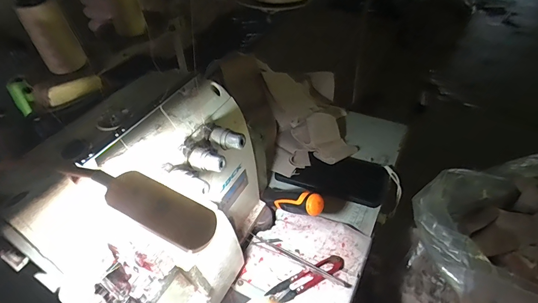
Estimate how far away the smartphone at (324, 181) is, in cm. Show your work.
Edge pixels: (274, 173), (382, 201)
Real span parallel to the image plane ≈ 18.0 cm
Span in pixels = √((382 - 274)² + (201 - 173)²) = 112 px
Focal length ≈ 330 px
Depth = focal length × real span / span in pixels = 330 × 18.0 / 112 = 53.0 cm
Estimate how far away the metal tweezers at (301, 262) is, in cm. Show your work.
Edge pixels: (250, 235), (351, 287)
Real span parallel to the image plane ≈ 14.8 cm
Span in pixels = √((351 - 250)² + (287 - 235)²) = 114 px
Depth = focal length × real span / span in pixels = 330 × 14.8 / 114 = 42.8 cm
